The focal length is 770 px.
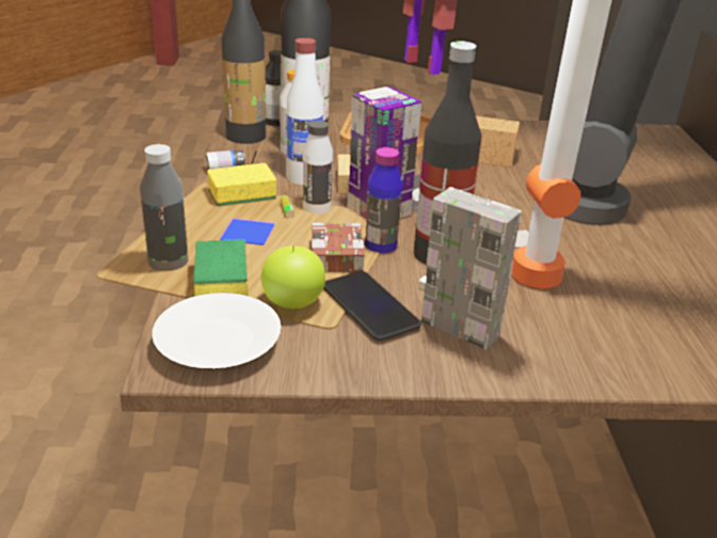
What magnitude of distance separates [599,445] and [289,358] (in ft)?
4.162

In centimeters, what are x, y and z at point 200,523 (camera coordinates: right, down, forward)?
(-34.0, 54.6, 166.2)

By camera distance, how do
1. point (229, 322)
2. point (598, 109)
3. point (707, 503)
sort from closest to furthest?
point (229, 322)
point (598, 109)
point (707, 503)

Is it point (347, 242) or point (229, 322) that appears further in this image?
point (347, 242)

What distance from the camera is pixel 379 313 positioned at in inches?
37.93

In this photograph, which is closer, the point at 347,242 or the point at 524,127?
the point at 347,242

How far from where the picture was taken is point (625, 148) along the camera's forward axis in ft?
3.751

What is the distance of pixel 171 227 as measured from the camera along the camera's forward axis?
1.009 metres

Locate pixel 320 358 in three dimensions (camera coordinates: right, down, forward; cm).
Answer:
(-4.4, 10.4, 89.9)

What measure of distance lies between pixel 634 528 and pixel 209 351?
122.0 centimetres

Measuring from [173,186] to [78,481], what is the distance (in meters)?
1.036

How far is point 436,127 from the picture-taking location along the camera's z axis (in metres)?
0.994

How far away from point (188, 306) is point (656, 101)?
1541 millimetres

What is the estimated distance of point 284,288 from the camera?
3.066 ft

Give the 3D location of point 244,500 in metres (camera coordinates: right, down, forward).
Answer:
(-0.253, 0.514, 1.722)

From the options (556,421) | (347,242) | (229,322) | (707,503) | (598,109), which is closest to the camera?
(229,322)

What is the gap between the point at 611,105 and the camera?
113.9 cm

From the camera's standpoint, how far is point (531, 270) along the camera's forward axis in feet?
3.390

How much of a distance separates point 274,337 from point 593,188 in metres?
0.599

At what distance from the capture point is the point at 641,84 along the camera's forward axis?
3.675 feet

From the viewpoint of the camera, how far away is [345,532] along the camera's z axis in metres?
1.659

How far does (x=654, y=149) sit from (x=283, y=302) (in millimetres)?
906
